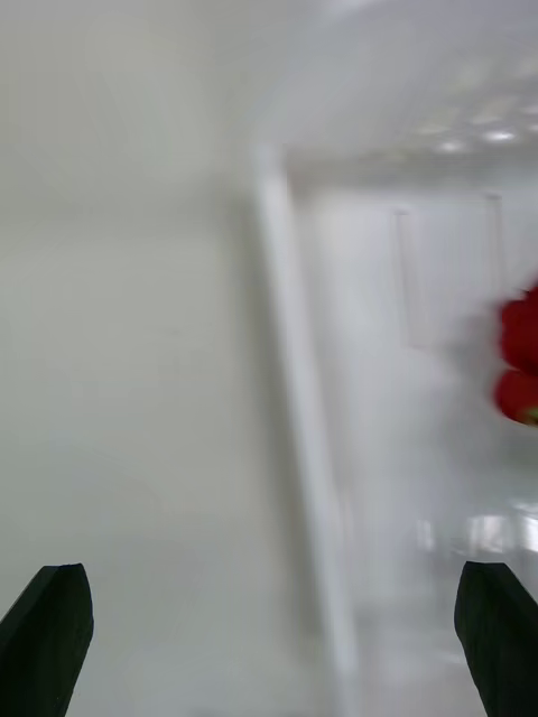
Query: What is the distance between the camera and pixel (484, 109)?
(A) 8.9 inches
(B) 4.1 inches
(C) 1.9 inches
Result: A
Query: Compare pixel (152, 695) with pixel (364, 453): which one is closer to the camera?
(A) pixel (152, 695)
(B) pixel (364, 453)
Result: B
Query: what is distance of the deep-red flower at (518, 364) to the camera
(A) 8.9 inches
(B) 18.9 inches
Result: A
Query: quick check: pixel (126, 512) or pixel (454, 20) closer to cam?
(A) pixel (454, 20)
(B) pixel (126, 512)
Result: A
Query: Judging from the image, how far is pixel (126, 512) from the deep-red flower at (518, 364)?
(A) 16.2 inches
(B) 9.7 inches
Result: B
Query: How far from pixel (364, 453) is pixel (152, 695)?
(A) 13.9 inches
(B) 21.5 inches
(C) 9.0 inches
Result: C
